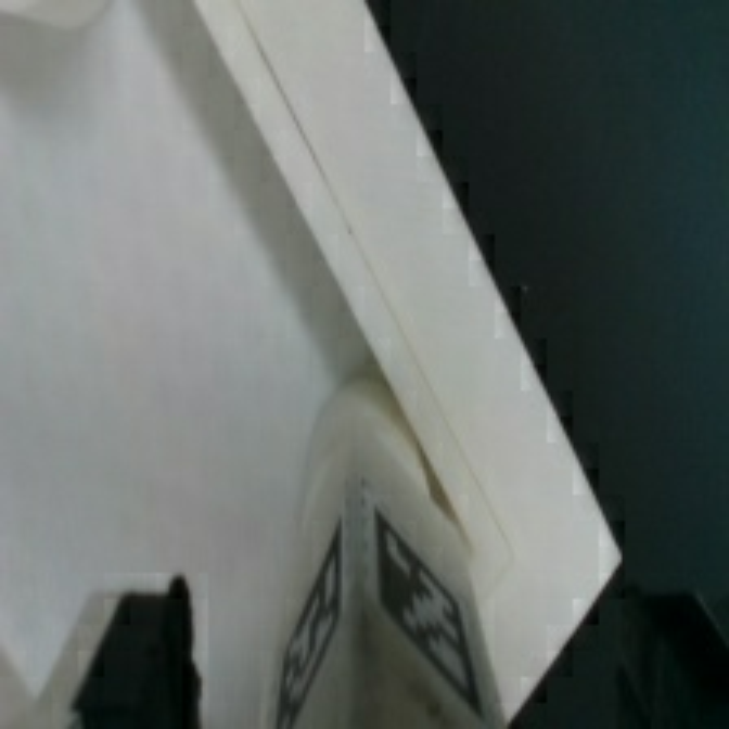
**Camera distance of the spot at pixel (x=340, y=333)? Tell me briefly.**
Roughly 15.0 cm.

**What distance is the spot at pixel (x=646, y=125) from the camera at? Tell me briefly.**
About 14.5 cm.

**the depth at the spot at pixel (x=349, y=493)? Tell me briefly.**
Close to 9.9 cm.

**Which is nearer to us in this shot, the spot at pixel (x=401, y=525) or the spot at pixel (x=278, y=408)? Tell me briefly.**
That would be the spot at pixel (x=401, y=525).

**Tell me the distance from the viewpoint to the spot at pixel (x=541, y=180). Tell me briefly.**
It's roughly 14.6 cm from the lens.

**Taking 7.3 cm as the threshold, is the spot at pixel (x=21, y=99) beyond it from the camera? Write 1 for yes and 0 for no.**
1

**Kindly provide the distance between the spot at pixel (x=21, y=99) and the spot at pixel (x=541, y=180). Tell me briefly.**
Approximately 14.3 cm.

